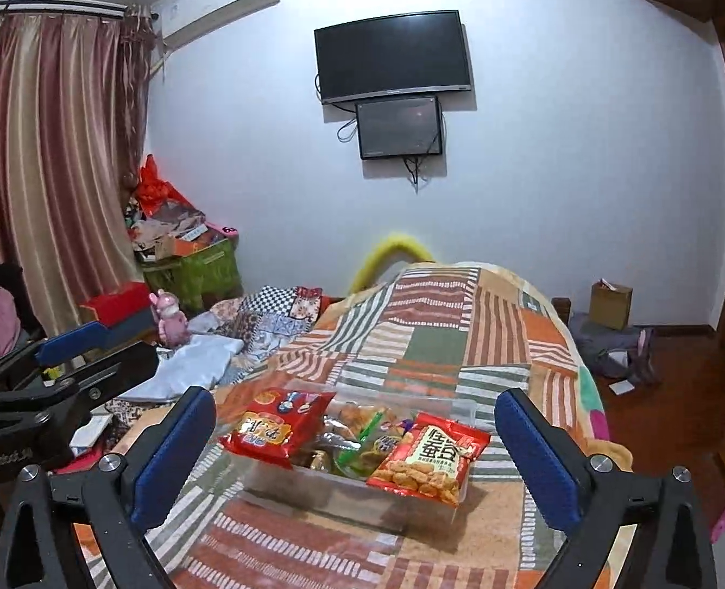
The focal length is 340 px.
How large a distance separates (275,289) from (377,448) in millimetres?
1025

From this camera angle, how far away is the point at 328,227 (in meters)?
1.779

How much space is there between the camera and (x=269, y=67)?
4.927 feet

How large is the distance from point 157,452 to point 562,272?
5.967 ft

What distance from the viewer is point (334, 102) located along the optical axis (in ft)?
4.771

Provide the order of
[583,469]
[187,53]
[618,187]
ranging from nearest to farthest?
[583,469]
[618,187]
[187,53]

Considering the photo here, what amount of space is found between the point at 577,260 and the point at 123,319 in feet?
6.807

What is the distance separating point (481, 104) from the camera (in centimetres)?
133.1

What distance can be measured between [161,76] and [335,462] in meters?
2.540

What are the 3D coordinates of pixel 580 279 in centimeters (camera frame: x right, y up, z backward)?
(114.4, 8.2, -149.8)

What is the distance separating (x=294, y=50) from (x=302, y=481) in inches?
75.10

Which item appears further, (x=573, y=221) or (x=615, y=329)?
(x=573, y=221)

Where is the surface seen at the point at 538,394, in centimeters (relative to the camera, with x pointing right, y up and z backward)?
(29.3, -16.4, -48.6)

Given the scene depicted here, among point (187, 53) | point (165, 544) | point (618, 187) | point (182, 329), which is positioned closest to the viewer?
point (165, 544)

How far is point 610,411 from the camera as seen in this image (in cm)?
105.8

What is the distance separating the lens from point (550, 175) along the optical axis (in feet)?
4.468

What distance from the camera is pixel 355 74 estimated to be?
135.9 centimetres

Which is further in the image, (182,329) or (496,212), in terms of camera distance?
(496,212)

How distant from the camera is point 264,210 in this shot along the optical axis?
72.40 inches

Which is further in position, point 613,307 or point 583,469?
point 613,307

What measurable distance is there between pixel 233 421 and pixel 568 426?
0.525 m

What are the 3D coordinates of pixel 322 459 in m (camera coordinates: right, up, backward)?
(-0.042, -0.177, -0.329)

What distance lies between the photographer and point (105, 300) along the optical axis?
3.258 feet
